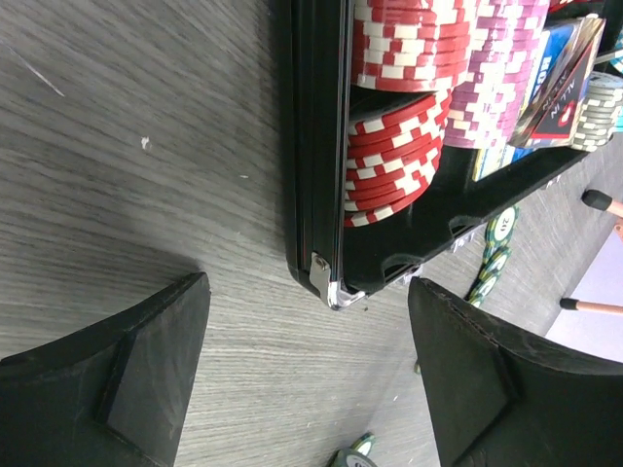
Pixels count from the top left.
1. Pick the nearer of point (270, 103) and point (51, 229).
point (51, 229)
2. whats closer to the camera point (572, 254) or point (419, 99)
point (419, 99)
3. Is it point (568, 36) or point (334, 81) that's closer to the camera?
point (334, 81)
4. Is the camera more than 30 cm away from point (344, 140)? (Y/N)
N
